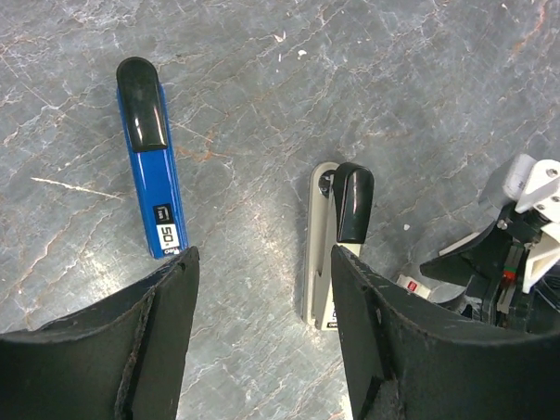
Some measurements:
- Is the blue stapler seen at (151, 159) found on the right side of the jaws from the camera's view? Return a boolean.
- false
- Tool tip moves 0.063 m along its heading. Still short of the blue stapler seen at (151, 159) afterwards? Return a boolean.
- true
